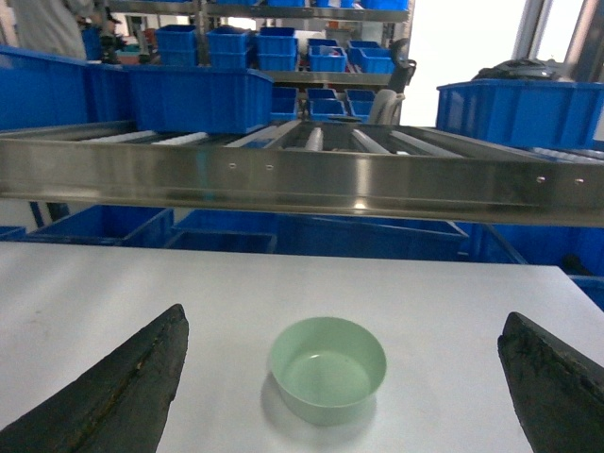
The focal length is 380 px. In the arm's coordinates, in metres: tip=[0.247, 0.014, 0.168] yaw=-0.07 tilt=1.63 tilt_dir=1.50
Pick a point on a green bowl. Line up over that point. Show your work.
Green bowl: at (327, 370)
Where the gripper would land: below the image
Error right in the image ≈ 0.016 m
Error up in the image ≈ 0.230 m
Image right, in the arm's axes = (cos(yaw), sin(yaw)) = (cos(-0.07), sin(-0.07)) = (0.998, -0.070)
Image up, in the arm's axes = (-sin(yaw), cos(yaw)) = (0.070, 0.998)
Move = error right × image right + error up × image up = 0.016 × (0.998, -0.070) + 0.230 × (0.070, 0.998) = (0.032, 0.228) m
Target = tip + move = (0.247, 0.014) + (0.032, 0.228) = (0.279, 0.242) m
Length of the move = √(0.032² + 0.228²) = 0.230 m
Lined up before moving (within 0.02 m)? 0.230 ≥ 0.02, so no
